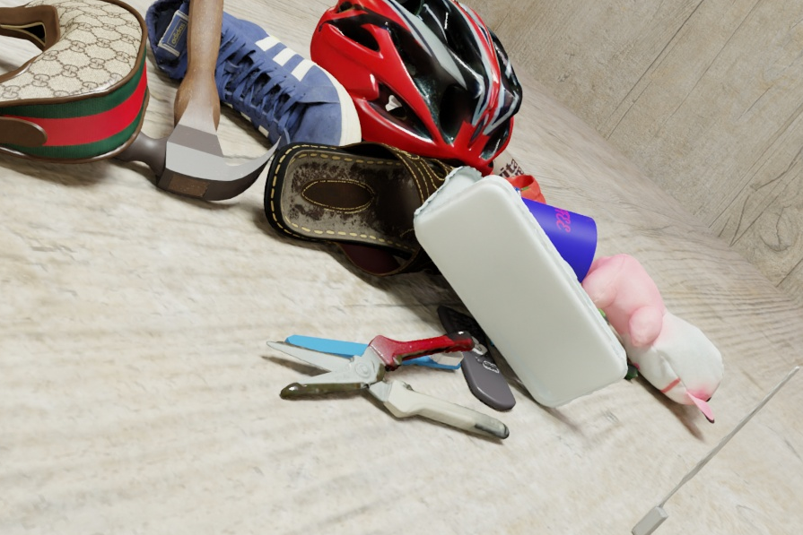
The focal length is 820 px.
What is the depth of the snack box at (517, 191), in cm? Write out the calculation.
Edges: (514, 188), (495, 344)
True size parallel to the image plane ≈ 14.9 cm
Size in pixels = sqrt((514 - 495)^2 + (344 - 188)^2) = 157 px
Depth = focal length * true size / size in pixels = 820 * 14.9 / 157 = 77.8 cm
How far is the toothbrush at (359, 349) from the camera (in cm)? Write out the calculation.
Edges: (285, 340), (460, 365)
True size parallel to the image plane ≈ 12.7 cm
Size in pixels = sqrt((460 - 285)^2 + (365 - 340)^2) = 177 px
Depth = focal length * true size / size in pixels = 820 * 12.7 / 177 = 58.8 cm
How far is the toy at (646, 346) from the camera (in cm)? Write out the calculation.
Edges: (584, 277), (714, 421)
True size parallel to the image plane ≈ 22.2 cm
Size in pixels = sqrt((714 - 584)^2 + (421 - 277)^2) = 194 px
Depth = focal length * true size / size in pixels = 820 * 22.2 / 194 = 93.8 cm
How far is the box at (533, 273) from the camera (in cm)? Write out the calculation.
Edges: (445, 179), (597, 390)
True size parallel to the image plane ≈ 22.6 cm
Size in pixels = sqrt((597 - 445)^2 + (390 - 179)^2) = 260 px
Depth = focal length * true size / size in pixels = 820 * 22.6 / 260 = 71.3 cm
